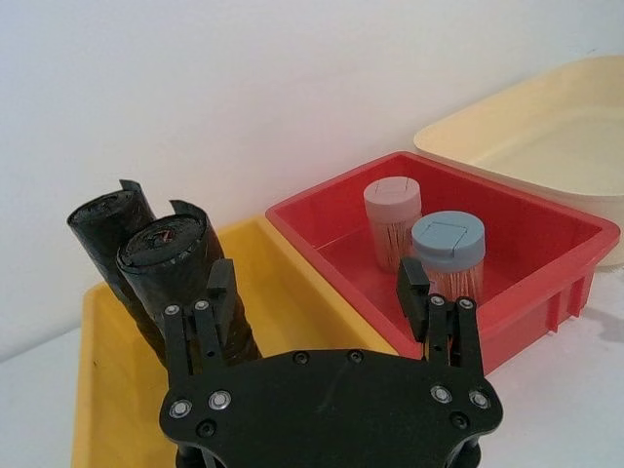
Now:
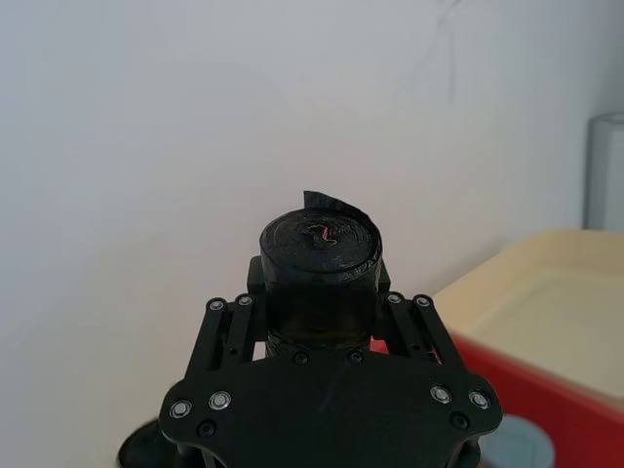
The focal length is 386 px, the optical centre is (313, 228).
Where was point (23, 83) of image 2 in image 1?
out of view
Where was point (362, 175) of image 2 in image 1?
[323, 25]
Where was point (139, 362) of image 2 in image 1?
hidden
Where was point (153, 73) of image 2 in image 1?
out of view
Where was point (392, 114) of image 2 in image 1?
out of view
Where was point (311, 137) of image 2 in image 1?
out of view
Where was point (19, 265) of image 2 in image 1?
out of view
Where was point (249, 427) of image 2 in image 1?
on the gripper
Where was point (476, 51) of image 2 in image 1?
out of view
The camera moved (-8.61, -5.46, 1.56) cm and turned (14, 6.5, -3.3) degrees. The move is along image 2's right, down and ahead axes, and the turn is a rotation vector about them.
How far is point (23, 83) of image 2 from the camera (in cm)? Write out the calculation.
In image 1: out of view, so can't triangulate
Depth ≈ 26.7 cm
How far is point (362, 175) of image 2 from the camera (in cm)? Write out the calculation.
In image 1: (323, 25)
Lens distortion: small
Corrected for the turn = (323, 25) rotated by (-14, -6.5, 3.3) degrees = (288, 133)
Disparity in x = 288 − 362 = -74 px
Pixels from centre = 288 − 313 = -25 px
Depth = (focal length × move right − pixels from centre × move ahead) ÷ disparity = (386 × (-8.61) − (-25) × 1.56) ÷ (-74) = (-3323.46 − (-39)) ÷ (-74) = -3284.46 ÷ (-74) = 44.4 cm
